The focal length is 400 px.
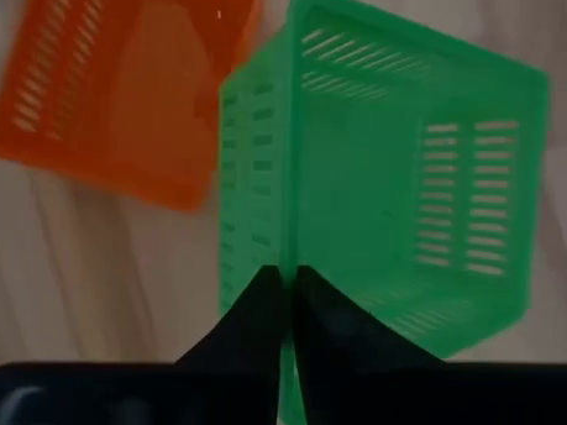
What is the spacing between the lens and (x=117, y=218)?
24.0 centimetres

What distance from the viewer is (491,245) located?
20.6 cm

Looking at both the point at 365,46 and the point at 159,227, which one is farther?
the point at 159,227

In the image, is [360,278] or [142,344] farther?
[142,344]

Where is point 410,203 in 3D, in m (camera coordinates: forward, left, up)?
(0.226, -0.069, 0.005)

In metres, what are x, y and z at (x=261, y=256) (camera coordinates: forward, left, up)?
(0.119, 0.007, -0.013)

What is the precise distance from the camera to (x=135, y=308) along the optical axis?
0.783 feet

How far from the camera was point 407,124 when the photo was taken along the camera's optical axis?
0.217m

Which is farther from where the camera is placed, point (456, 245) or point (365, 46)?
point (456, 245)

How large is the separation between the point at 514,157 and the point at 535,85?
0.032 m

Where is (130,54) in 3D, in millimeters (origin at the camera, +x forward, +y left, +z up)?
(243, 95, 98)

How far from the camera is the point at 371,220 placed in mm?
217

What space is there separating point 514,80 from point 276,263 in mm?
144

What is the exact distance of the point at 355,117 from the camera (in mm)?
201

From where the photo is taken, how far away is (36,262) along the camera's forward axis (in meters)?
0.237

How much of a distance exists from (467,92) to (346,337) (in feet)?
0.543

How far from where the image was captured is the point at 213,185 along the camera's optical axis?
0.242 m

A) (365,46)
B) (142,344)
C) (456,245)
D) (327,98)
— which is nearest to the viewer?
(365,46)

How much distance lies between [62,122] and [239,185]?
15.4 centimetres

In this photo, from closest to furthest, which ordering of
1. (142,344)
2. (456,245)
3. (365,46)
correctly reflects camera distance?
(365,46), (456,245), (142,344)

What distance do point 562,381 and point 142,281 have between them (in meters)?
0.233

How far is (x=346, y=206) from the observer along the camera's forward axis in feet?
0.682

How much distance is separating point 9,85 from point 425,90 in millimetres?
203
